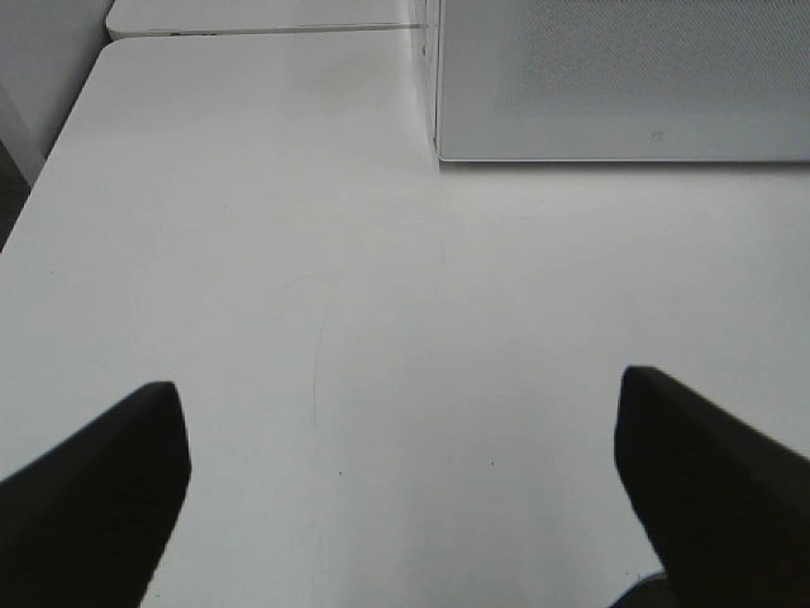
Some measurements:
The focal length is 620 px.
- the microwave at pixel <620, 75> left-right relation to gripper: Right.
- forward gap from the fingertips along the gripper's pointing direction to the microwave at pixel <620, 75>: 15 inches.
